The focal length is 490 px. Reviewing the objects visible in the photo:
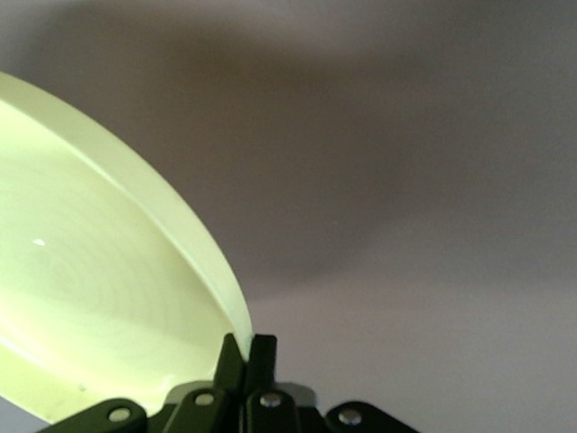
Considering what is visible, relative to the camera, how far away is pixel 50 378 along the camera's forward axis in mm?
211

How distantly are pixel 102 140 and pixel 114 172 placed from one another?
10mm

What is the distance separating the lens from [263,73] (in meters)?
0.208

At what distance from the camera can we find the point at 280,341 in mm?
326

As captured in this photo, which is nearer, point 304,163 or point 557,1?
point 557,1

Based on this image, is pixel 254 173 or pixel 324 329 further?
pixel 324 329

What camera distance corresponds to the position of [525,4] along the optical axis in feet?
0.568

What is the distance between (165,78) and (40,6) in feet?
0.201

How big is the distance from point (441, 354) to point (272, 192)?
155 millimetres

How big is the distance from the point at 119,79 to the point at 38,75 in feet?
0.139

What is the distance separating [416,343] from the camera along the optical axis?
305 mm

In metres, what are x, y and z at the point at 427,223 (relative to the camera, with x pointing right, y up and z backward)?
(0.070, -0.003, -0.244)

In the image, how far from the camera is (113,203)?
154 mm

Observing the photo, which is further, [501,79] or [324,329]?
[324,329]

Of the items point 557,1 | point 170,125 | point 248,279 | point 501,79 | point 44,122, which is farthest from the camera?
point 248,279

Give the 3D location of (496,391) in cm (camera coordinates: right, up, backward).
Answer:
(13.5, -11.3, -32.1)

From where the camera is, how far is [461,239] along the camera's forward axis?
24.8 centimetres

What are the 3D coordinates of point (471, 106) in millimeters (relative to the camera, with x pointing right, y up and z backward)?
(77, 46, -202)

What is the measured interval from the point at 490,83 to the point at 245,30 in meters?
0.103

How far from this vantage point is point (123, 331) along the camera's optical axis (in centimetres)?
19.4

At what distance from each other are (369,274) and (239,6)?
0.158 meters

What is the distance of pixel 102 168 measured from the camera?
11.5 cm

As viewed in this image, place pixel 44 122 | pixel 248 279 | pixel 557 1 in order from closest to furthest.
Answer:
1. pixel 44 122
2. pixel 557 1
3. pixel 248 279
